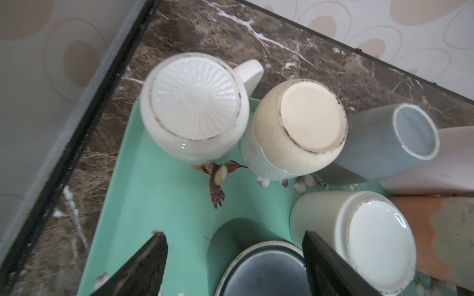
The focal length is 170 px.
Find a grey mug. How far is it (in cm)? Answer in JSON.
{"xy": [392, 142], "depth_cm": 14.8}
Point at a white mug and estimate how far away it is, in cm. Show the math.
Pixel: (195, 94)
Endpoints: (142, 86), (247, 119)
Apparent span = √((247 − 142)² + (119 − 86)²) = 110 px
Real span ≈ 8.9 cm
Depth = focal length × real span ÷ apparent span = 170 × 8.9 ÷ 110 = 13.8 cm
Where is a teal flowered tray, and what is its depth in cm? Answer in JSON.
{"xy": [158, 196], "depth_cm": 19.3}
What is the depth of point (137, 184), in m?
0.19
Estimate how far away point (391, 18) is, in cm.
29.0
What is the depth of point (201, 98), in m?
0.14
